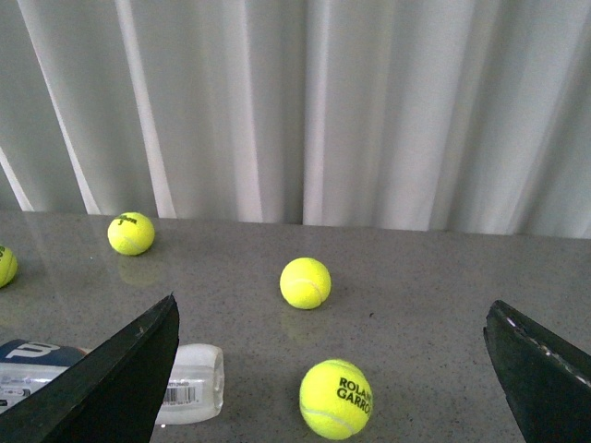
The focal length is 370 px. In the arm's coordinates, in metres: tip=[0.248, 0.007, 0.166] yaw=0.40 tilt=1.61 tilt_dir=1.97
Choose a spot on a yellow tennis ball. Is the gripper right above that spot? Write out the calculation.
Yellow tennis ball: pixel (335, 391)
Going straight down, the gripper lands: below the picture
Error right in the picture ≈ 0.020 m
Error up in the picture ≈ 0.136 m
Picture right, in the arm's axes = (cos(yaw), sin(yaw)) = (cos(0.40), sin(0.40)) = (0.921, 0.389)
Picture up, in the arm's axes = (-sin(yaw), cos(yaw)) = (-0.389, 0.921)
Move = error right * picture right + error up * picture up = 0.020 * (0.921, 0.389) + 0.136 * (-0.389, 0.921) = (-0.034, 0.133) m
Target = tip + move = (0.248, 0.007) + (-0.034, 0.133) = (0.214, 0.140) m
Distance to move = sqrt((-0.034)^2 + 0.133^2) = 0.137 m
Lined up (within 0.02 m)? 0.137 >= 0.02, so no
